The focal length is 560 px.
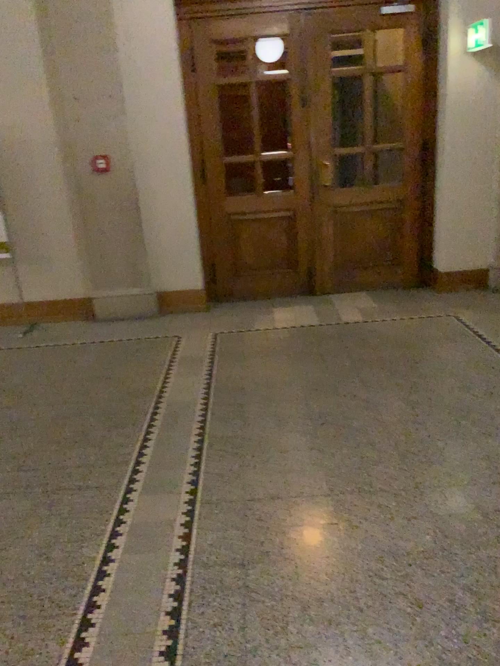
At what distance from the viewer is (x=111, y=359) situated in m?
4.44

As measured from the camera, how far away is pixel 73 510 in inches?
101

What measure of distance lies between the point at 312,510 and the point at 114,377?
211cm

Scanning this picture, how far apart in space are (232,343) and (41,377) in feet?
4.92

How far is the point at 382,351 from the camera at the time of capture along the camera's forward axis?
13.7 ft

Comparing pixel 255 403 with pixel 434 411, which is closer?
pixel 434 411

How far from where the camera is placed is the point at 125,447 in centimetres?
309

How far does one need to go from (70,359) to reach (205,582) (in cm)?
285

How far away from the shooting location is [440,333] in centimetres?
442

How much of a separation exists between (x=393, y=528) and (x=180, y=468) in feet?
3.63

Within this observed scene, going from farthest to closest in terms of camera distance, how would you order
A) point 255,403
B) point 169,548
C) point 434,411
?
point 255,403, point 434,411, point 169,548

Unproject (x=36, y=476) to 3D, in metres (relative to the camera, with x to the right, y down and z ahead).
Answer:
(-1.10, 0.78, 2.87)

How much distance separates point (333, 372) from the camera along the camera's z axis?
388 cm

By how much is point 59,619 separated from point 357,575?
108cm

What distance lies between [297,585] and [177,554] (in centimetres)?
51

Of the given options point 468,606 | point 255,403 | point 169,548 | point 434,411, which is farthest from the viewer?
point 255,403

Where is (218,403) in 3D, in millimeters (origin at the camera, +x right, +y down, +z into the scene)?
(-192, 494, 3533)

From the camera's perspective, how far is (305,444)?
2.98 metres

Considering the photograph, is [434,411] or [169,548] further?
[434,411]

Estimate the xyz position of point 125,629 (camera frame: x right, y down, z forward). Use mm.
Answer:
(-424, 1040, 1898)

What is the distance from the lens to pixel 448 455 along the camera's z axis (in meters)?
2.78

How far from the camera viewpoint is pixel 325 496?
2.53 meters

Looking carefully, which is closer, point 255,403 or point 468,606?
point 468,606
